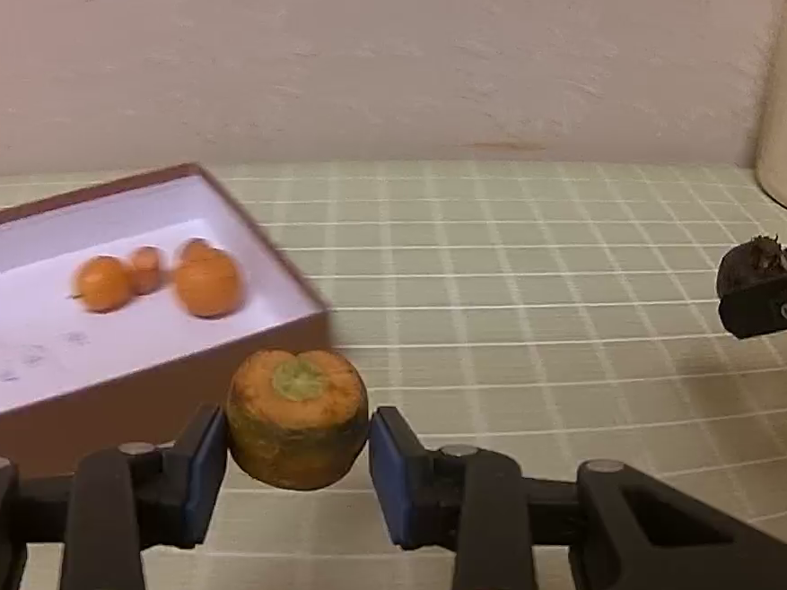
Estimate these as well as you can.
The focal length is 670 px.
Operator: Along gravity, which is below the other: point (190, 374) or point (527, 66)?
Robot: point (190, 374)
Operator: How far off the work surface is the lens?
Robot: 219 millimetres
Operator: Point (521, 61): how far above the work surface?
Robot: 82 millimetres
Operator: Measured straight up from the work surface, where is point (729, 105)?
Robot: 54 millimetres
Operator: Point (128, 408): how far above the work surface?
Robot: 27 millimetres
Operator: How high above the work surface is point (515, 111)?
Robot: 37 millimetres
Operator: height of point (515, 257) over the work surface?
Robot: 0 millimetres
